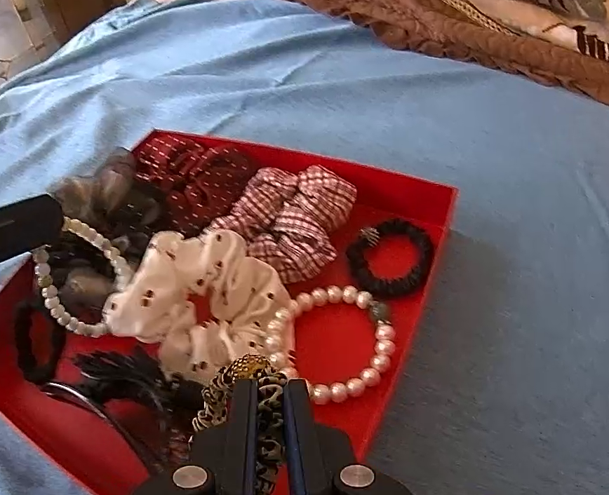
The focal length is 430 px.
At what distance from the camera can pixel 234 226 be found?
24.3cm

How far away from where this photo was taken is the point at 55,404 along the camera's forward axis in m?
0.205

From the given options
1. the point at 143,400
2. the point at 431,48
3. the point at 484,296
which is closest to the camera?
the point at 143,400

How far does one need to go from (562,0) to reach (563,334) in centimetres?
33.1

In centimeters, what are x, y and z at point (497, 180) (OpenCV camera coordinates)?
(14.6, -5.2, 30.1)

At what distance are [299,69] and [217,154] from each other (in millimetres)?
204

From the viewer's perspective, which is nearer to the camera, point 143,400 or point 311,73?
point 143,400

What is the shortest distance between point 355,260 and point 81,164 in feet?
0.917

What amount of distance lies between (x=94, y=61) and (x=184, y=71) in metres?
0.207

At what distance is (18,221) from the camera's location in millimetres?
122

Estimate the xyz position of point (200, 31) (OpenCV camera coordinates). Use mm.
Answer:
(-138, -306, 536)

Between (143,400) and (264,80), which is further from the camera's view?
(264,80)

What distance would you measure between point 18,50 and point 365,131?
0.974m

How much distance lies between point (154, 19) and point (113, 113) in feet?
0.766

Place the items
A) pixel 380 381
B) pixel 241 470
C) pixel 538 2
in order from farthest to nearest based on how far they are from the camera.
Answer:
pixel 538 2 → pixel 380 381 → pixel 241 470

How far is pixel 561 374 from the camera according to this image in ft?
0.655

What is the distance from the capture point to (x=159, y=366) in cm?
18.4

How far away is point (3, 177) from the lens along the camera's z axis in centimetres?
37.8

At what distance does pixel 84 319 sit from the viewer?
0.218 m

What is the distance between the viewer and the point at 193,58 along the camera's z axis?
0.485 meters

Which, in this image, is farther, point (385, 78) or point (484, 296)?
point (385, 78)

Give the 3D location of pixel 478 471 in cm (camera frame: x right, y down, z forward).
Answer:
(8.5, 10.4, 17.2)

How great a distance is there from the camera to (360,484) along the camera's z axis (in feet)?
0.244
